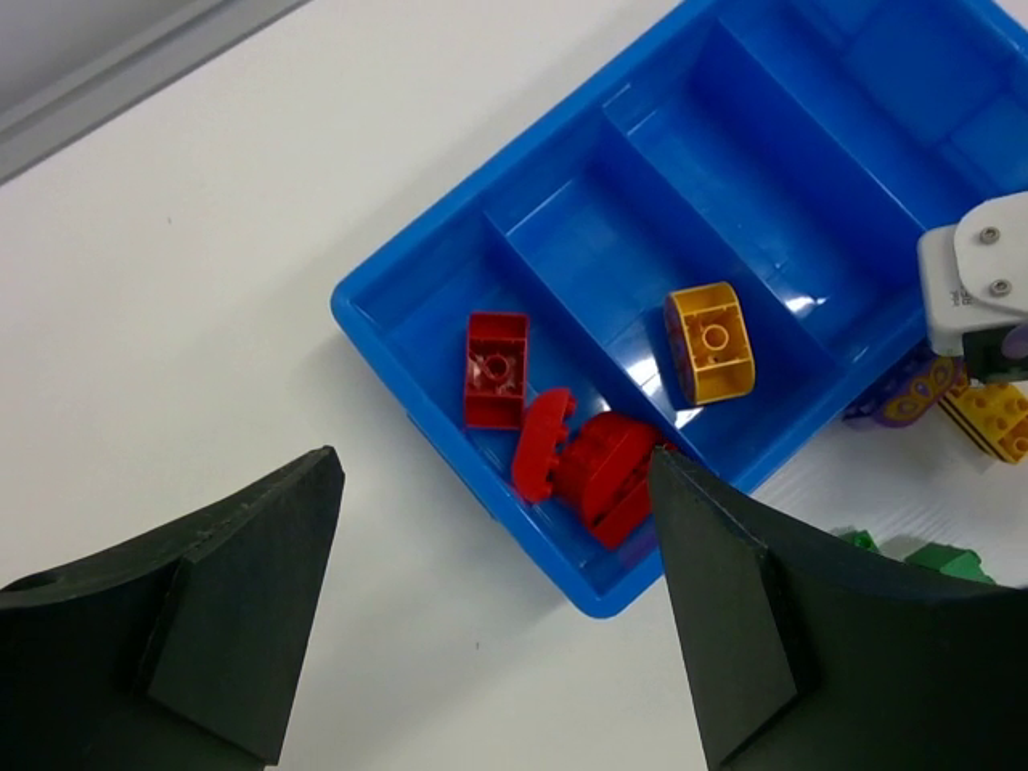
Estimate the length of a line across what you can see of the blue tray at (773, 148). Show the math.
Physical size ~ 19.4 cm
Edges: (586, 84), (862, 389)
Apparent size = sqrt((862 - 586)**2 + (389 - 84)**2) = 411 px
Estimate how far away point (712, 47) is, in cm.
34.5
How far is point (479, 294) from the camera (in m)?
0.372
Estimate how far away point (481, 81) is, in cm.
39.3
